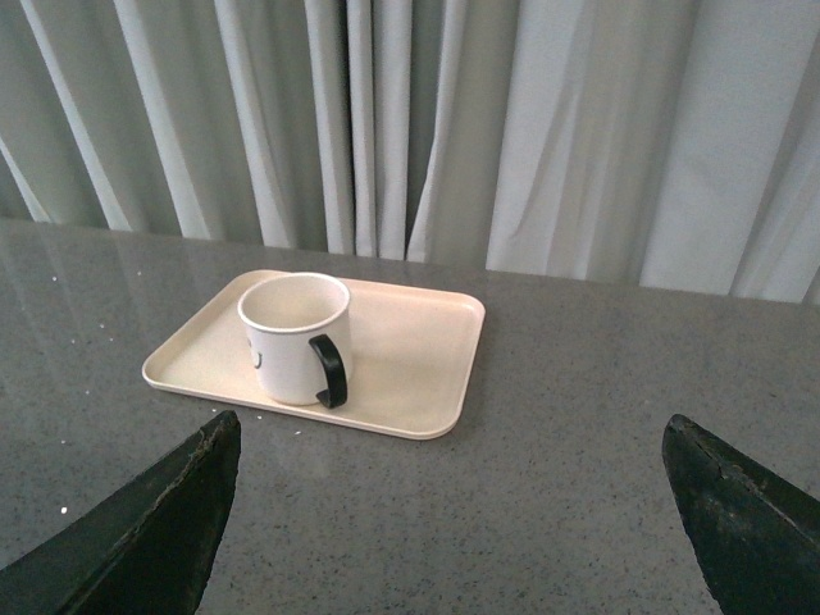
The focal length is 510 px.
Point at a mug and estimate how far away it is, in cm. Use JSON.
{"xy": [295, 314], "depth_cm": 47.5}
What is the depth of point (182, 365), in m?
0.504
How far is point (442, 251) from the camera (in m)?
0.684
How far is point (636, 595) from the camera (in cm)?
30.7
